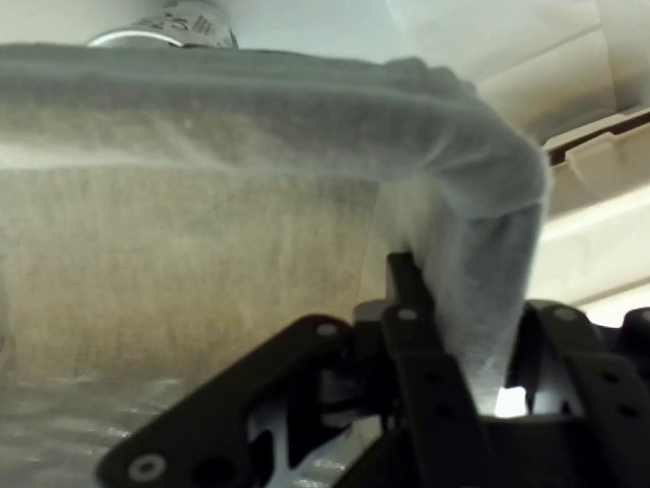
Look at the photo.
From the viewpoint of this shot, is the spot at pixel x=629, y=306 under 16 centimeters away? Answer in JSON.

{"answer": false}

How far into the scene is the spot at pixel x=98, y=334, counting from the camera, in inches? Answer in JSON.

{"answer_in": 8.4}

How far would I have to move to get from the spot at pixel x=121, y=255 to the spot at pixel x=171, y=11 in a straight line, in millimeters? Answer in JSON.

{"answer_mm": 175}

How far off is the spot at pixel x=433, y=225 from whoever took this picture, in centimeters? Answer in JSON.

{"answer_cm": 13.6}

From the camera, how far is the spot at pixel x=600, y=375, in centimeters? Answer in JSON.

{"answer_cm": 9.8}

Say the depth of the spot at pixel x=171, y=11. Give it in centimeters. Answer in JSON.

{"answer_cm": 31.3}

